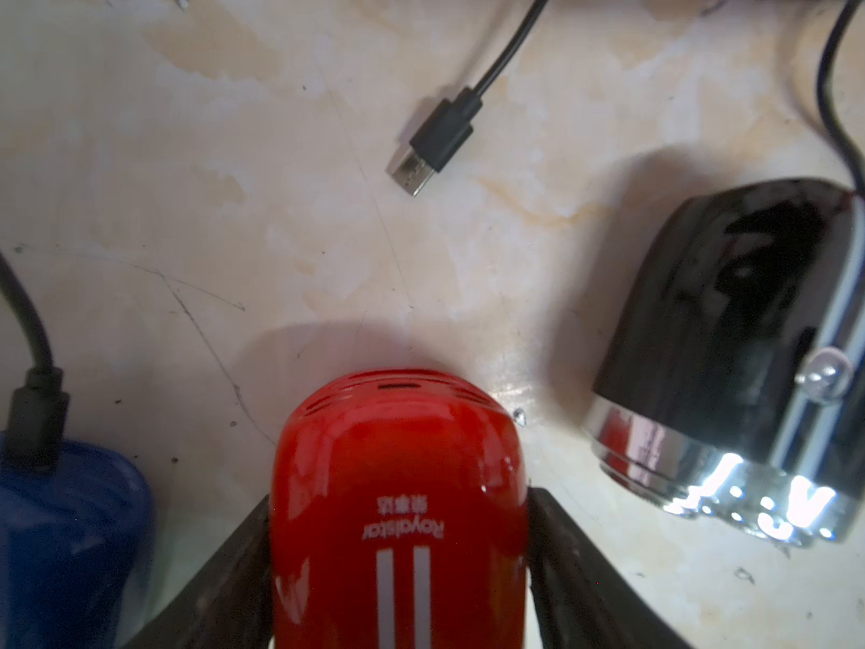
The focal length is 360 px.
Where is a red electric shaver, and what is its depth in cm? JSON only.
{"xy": [400, 477], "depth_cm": 6.8}
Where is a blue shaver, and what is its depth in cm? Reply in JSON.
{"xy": [6, 534], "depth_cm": 6.6}
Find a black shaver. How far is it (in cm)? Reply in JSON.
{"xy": [744, 361], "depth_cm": 6.9}
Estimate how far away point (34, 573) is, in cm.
6.8
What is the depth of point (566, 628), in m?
0.08
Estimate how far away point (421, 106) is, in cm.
8.8
